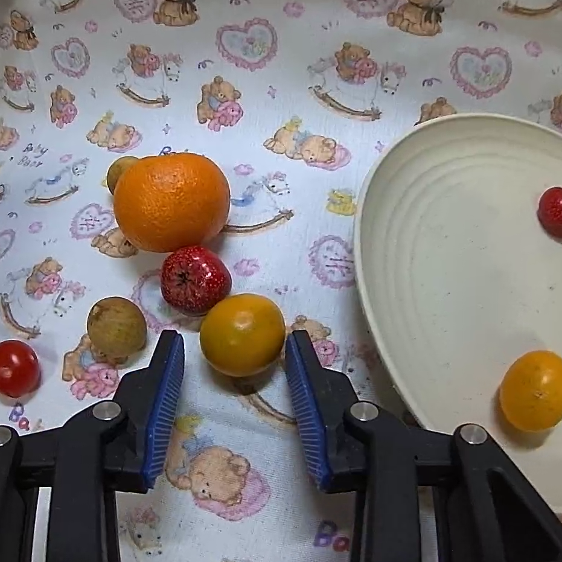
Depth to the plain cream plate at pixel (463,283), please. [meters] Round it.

Depth: 0.13 m.

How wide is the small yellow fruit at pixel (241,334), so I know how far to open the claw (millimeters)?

About 28 mm, judging by the image.

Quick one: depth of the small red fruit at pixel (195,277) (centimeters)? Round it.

Maybe 14 cm.

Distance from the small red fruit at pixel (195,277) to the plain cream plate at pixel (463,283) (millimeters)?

approx 108 mm

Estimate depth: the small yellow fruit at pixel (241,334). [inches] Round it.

Around 5 in.

